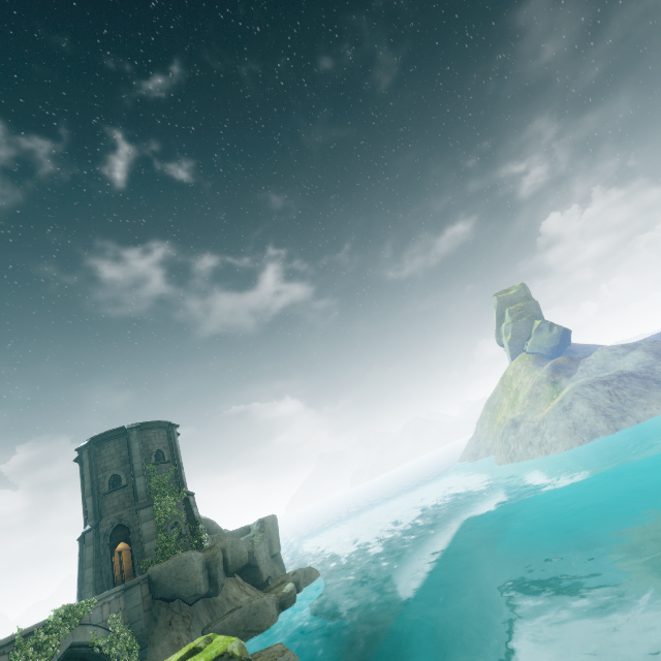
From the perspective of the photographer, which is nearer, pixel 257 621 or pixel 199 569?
pixel 257 621

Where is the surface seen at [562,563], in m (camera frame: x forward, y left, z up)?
(21.86, -15.34, -15.40)

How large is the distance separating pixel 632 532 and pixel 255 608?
24000mm

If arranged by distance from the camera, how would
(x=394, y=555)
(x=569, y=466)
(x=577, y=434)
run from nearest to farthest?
(x=569, y=466), (x=577, y=434), (x=394, y=555)

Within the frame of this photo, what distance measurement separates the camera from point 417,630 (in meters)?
24.6

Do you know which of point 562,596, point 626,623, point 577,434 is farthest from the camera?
point 577,434

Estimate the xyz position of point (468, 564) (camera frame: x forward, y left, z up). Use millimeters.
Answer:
(31625, -13194, -22385)

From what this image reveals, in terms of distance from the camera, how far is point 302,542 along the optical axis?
75688 millimetres

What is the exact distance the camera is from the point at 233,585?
22000mm

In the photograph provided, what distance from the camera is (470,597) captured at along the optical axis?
89.1 feet

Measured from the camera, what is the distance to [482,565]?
95.7 ft

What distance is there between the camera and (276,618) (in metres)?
18.9

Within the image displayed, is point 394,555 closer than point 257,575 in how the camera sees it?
No

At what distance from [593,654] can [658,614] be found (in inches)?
157

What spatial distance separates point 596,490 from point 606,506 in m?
1.36

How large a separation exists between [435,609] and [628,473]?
1940 cm

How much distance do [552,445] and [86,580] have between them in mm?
38116

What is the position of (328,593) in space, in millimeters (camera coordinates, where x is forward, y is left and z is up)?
(47562, 223, -37827)

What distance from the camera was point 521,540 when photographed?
2531 cm

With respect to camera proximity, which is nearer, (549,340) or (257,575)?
(257,575)

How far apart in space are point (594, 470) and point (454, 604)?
52.6 feet

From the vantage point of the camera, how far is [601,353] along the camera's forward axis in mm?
38656

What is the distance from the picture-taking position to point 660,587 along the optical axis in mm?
17906
